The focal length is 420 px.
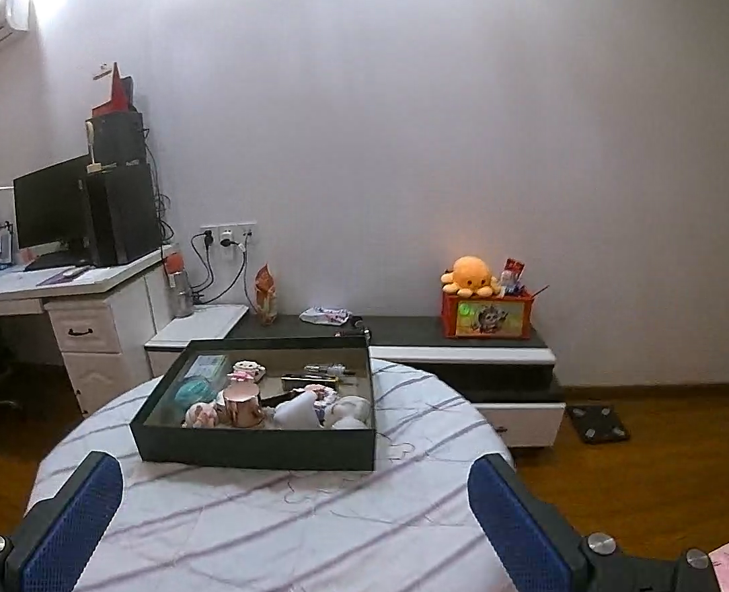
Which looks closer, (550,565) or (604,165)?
(550,565)

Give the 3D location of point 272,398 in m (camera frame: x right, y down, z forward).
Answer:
(-0.119, 0.133, 0.518)

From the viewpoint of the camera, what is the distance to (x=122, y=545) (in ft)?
0.945

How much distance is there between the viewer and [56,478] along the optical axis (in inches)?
13.95

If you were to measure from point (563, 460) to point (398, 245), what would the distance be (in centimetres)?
105.7

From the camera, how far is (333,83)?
1442mm

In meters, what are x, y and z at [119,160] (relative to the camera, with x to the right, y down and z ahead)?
(-0.869, -0.527, 1.276)

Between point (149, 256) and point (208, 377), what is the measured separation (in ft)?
3.635

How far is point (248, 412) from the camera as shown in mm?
478

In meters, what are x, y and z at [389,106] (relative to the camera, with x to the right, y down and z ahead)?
(0.118, -0.718, 1.464)

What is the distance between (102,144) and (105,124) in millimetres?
82

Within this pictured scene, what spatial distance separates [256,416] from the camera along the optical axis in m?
0.485

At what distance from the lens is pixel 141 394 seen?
0.551 m

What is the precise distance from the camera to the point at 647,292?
63.73 inches

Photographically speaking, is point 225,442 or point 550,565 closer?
point 550,565

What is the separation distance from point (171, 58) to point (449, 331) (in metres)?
1.572

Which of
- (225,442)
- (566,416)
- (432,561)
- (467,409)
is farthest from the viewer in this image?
(566,416)

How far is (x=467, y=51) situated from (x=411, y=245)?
32.51 inches

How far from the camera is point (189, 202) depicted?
5.225 feet

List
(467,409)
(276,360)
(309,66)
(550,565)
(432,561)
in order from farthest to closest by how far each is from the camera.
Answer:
(309,66) > (276,360) > (467,409) > (432,561) > (550,565)

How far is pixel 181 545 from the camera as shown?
0.995 ft

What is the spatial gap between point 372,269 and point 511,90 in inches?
36.75

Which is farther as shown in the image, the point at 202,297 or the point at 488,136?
the point at 202,297
